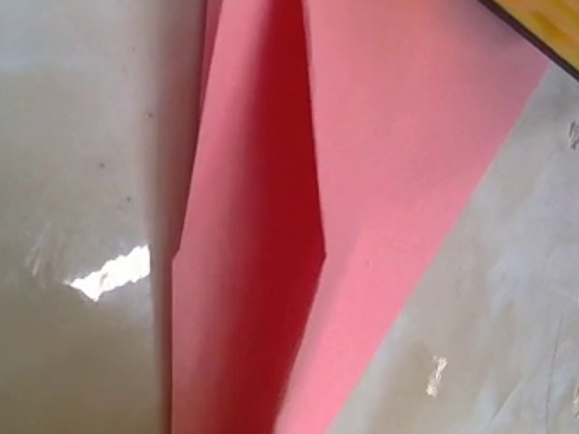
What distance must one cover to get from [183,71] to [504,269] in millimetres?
101

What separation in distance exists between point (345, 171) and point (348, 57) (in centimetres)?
1.6

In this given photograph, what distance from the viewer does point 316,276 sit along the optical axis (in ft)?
0.33

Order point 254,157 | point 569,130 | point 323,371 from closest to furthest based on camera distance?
1. point 254,157
2. point 323,371
3. point 569,130

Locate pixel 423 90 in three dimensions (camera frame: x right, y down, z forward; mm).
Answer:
(21, -20, 109)

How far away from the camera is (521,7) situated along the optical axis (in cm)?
9.1

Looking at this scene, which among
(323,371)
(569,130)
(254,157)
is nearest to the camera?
(254,157)

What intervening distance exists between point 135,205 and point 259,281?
0.075ft

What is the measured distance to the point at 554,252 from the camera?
17.2cm

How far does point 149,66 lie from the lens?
71 mm

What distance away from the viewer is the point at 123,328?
2.99 inches

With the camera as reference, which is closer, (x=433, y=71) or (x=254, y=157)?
(x=254, y=157)

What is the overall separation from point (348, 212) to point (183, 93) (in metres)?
0.04

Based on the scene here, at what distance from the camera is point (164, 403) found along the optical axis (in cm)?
8.3

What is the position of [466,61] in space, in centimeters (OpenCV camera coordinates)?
(3.0, -2.6, 11.6)

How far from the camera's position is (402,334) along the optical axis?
0.12 m

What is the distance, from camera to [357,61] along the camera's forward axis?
94 millimetres

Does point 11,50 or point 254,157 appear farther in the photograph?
point 254,157

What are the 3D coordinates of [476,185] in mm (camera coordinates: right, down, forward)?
(36, -6, 132)

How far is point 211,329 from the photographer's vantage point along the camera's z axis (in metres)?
0.09

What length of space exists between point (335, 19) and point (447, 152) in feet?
0.13

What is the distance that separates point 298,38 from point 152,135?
0.078 ft

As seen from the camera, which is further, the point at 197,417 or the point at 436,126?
the point at 436,126
